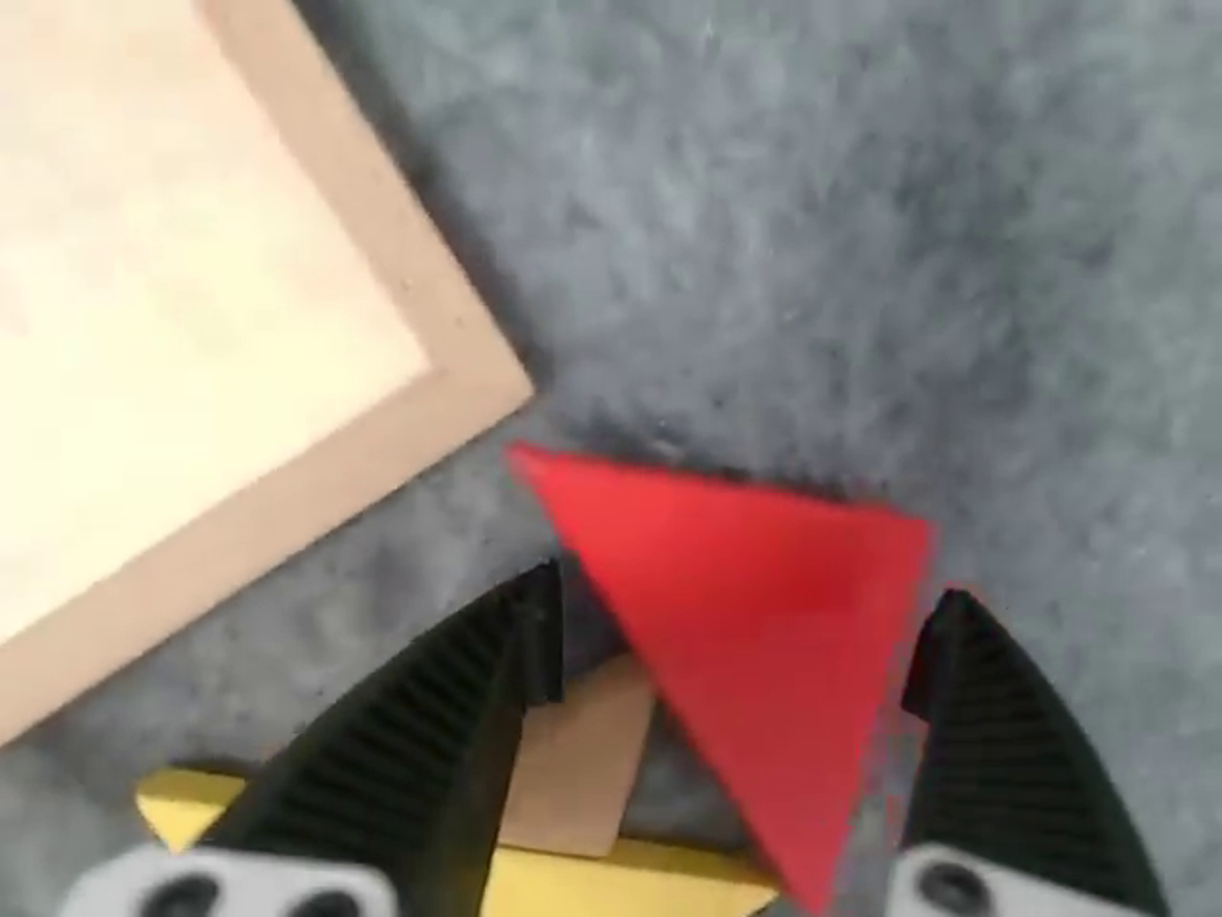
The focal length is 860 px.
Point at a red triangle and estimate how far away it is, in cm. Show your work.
Location: (760, 600)
Endpoints: (659, 685), (912, 520)
Size in pixels = sqrt((912 - 659)**2 + (685 - 520)**2) = 302 px
Real size ~ 4.6 cm
Distance = focal length * real size / size in pixels = 860 * 4.6 / 302 = 13.1 cm
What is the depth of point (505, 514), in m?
0.13
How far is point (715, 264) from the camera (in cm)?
12.6
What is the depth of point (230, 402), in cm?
11.1
